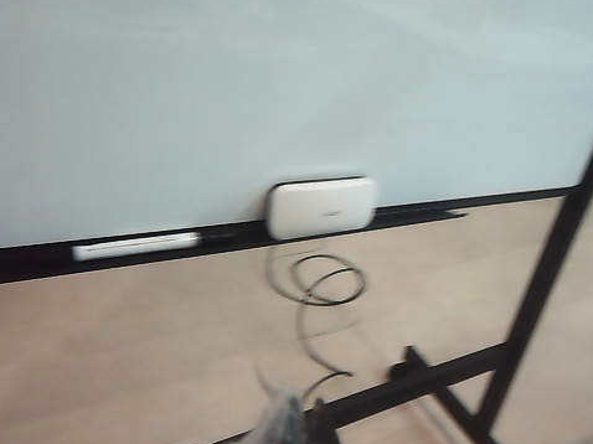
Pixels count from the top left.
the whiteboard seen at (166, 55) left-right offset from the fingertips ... 15.5 centimetres left
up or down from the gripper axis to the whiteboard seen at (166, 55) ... down
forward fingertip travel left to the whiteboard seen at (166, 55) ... 40.6 centimetres
